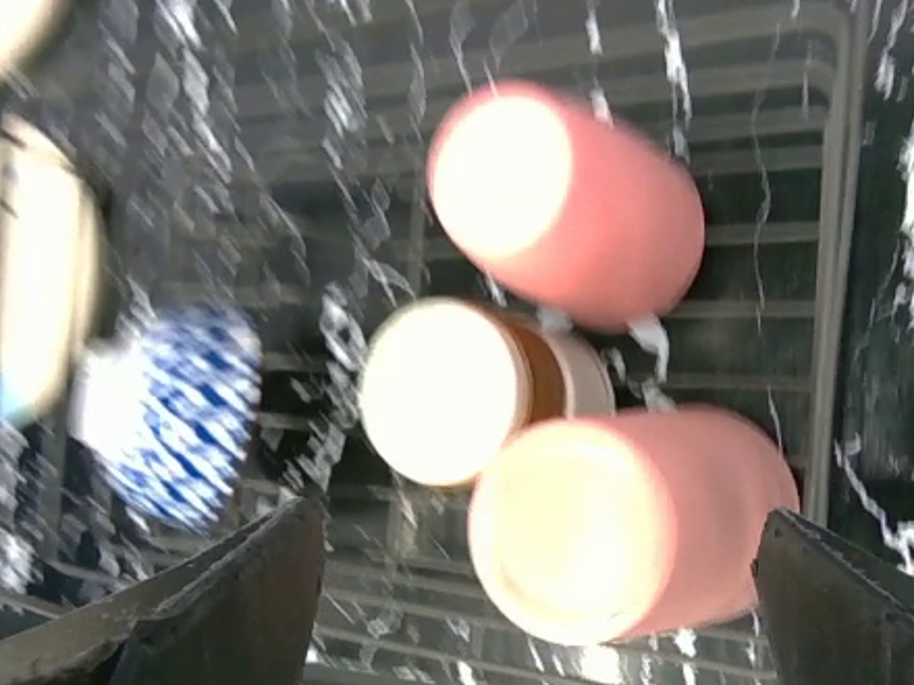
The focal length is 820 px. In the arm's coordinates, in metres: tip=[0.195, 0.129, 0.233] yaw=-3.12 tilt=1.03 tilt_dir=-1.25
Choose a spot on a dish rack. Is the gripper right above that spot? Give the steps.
Dish rack: pixel (726, 44)
Spot straight below the gripper: (650, 518)
Error right in the picture ~ -0.011 m (measured in the arm's xy plane; from this camera angle, the point appears right of the landing spot)
Error up in the picture ~ 0.206 m
Picture right, in the arm's axes = (cos(yaw), sin(yaw)) = (cos(-3.12), sin(-3.12)) = (-1.000, -0.022)
Picture up, in the arm's axes = (-sin(yaw), cos(yaw)) = (0.022, -1.000)
Move = error right * picture right + error up * picture up = -0.011 * (-1.000, -0.022) + 0.206 * (0.022, -1.000) = (0.016, -0.206) m
New position = tip + move = (0.195, 0.129) + (0.016, -0.206) = (0.211, -0.077) m
Length of the move = sqrt(0.016**2 + (-0.206)**2) = 0.207 m
Lined up (within 0.02 m)? 0.207 >= 0.02, so no
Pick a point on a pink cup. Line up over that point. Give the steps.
Pink cup: pixel (559, 200)
Spot straight below the gripper: (650, 518)
Error right in the picture ~ -0.035 m
Error up in the picture ~ 0.097 m
Picture right, in the arm's axes = (cos(yaw), sin(yaw)) = (cos(-3.12), sin(-3.12)) = (-1.000, -0.022)
Picture up, in the arm's axes = (-sin(yaw), cos(yaw)) = (0.022, -1.000)
Move = error right * picture right + error up * picture up = -0.035 * (-1.000, -0.022) + 0.097 * (0.022, -1.000) = (0.037, -0.096) m
New position = tip + move = (0.195, 0.129) + (0.037, -0.096) = (0.232, 0.033) m
Length of the move = sqrt(0.037**2 + (-0.096)**2) = 0.103 m
Already lined up (within 0.02 m)? 0.103 >= 0.02, so no
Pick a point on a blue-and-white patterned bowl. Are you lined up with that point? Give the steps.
Blue-and-white patterned bowl: pixel (163, 401)
Spot straight below the gripper: (650, 518)
Error right in the picture ~ -0.242 m
Error up in the picture ~ 0.050 m
Picture right, in the arm's axes = (cos(yaw), sin(yaw)) = (cos(-3.12), sin(-3.12)) = (-1.000, -0.022)
Picture up, in the arm's axes = (-sin(yaw), cos(yaw)) = (0.022, -1.000)
Move = error right * picture right + error up * picture up = -0.242 * (-1.000, -0.022) + 0.050 * (0.022, -1.000) = (0.243, -0.045) m
New position = tip + move = (0.195, 0.129) + (0.243, -0.045) = (0.438, 0.084) m
Length of the move = sqrt(0.243**2 + (-0.045)**2) = 0.247 m
Lined up (within 0.02 m)? 0.247 >= 0.02, so no
